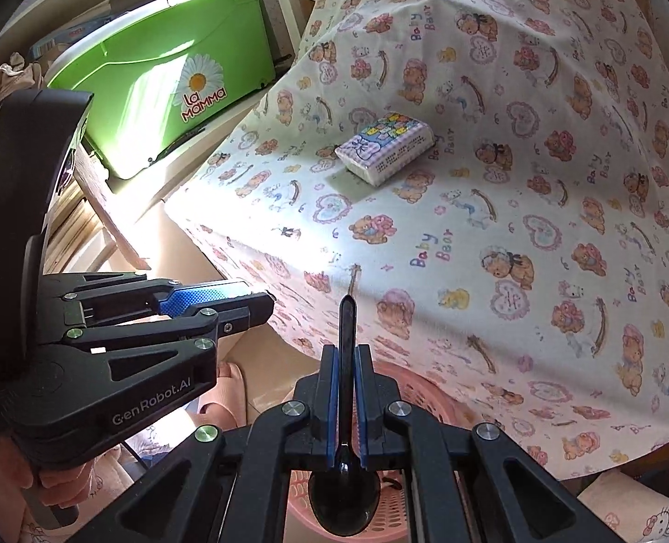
Find the distance between the spot at pixel (212, 89) and the camera. Answer in cm.

41.5

How much distance separates the camera from the spot at pixel (531, 267) (cm)?

15.4

Which lies at a shorter distance from the camera: the spot at pixel (494, 318) or the spot at pixel (364, 350)?

spot at pixel (364, 350)

Depth reading at the spot at pixel (274, 159) (cm)?

31.3

